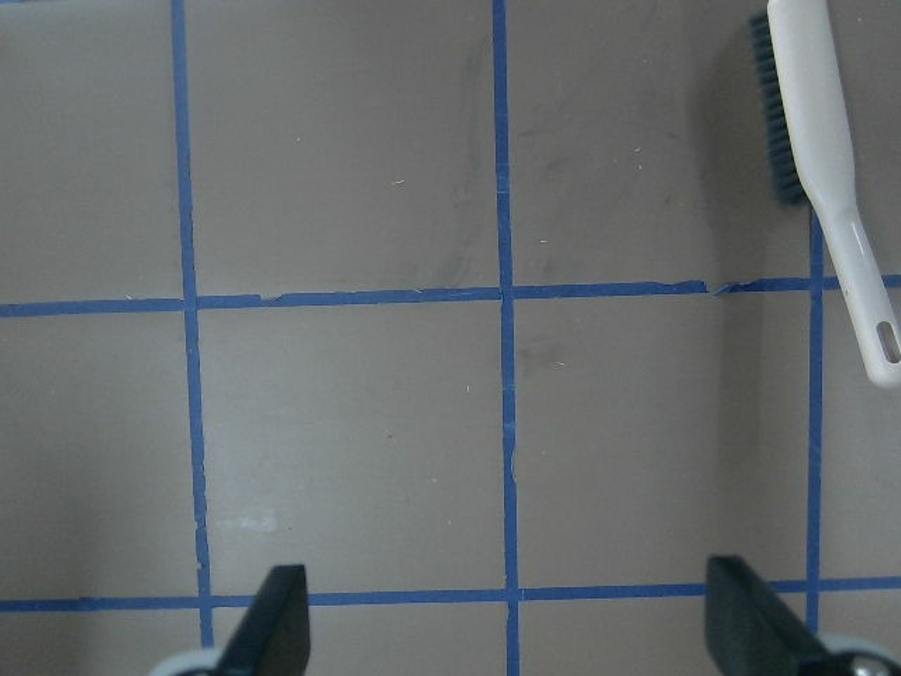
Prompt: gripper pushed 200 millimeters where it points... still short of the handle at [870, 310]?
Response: yes

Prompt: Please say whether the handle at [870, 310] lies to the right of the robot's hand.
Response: yes

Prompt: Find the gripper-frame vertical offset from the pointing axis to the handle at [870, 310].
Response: 50 millimeters up

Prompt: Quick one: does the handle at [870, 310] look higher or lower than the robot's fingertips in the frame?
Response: higher

